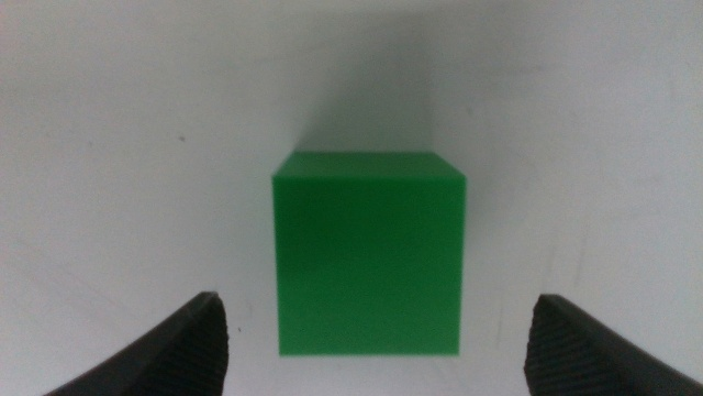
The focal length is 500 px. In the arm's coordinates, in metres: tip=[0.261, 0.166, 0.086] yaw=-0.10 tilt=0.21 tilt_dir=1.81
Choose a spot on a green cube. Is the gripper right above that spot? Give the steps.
Green cube: at (368, 266)
Where the gripper would land: (381, 293)
Gap right in the image ≈ -0.004 m
Gap up in the image ≈ 0.008 m
Image right, in the arm's axes = (cos(yaw), sin(yaw)) = (cos(-0.10), sin(-0.10)) = (0.995, -0.100)
Image up, in the arm's axes = (-sin(yaw), cos(yaw)) = (0.100, 0.995)
Move = gap right × image right + gap up × image up = -0.004 × (0.995, -0.100) + 0.008 × (0.100, 0.995) = (-0.003, 0.008) m
Target = tip + move = (0.261, 0.166) + (-0.003, 0.008) = (0.258, 0.174) m
Distance to move = √((-0.003)² + 0.008²) = 0.009 m
Lined up (within 0.02 m)? 0.009 < 0.02, so yes
